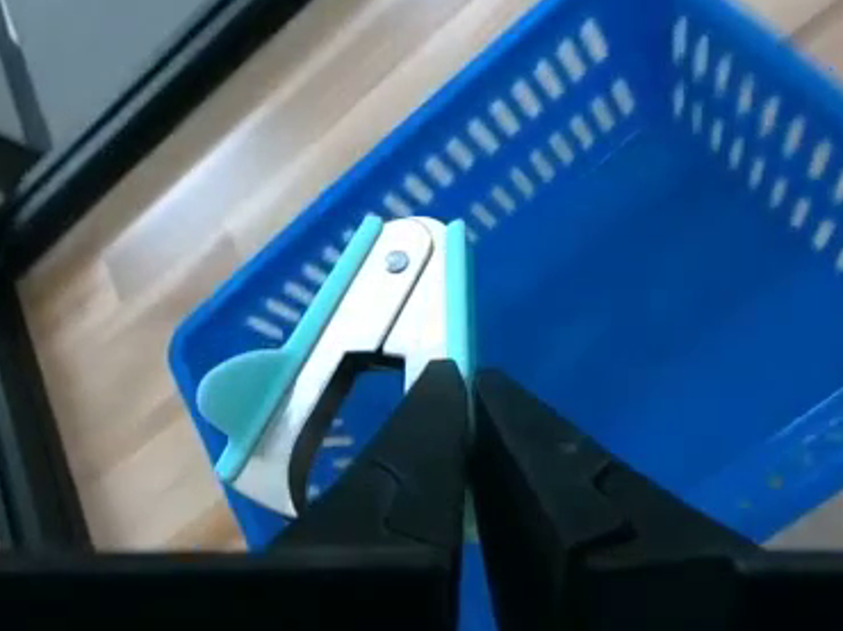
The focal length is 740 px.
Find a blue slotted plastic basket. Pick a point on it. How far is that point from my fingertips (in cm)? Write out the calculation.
Where the fingertips would meet: at (467, 399), depth ~ 11.0 cm
Blue slotted plastic basket: at (759, 297), depth ~ 19.0 cm
Forward = object depth - fingertip depth = 19.0 - 11.0 = 8.0 cm
Right of the fingertips ~ 8.3 cm
Down from the fingertips ~ -1.2 cm
Straight-line distance = sqrt(forward**2 + right**2 + down**2) = sqrt(8.0**2 + 8.3**2 + (-1.2)**2) = 11.6 cm
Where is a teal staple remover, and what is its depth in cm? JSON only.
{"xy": [388, 315], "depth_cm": 12.7}
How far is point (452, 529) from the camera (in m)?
0.063
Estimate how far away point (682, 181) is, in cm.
20.7
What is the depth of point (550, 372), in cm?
20.7
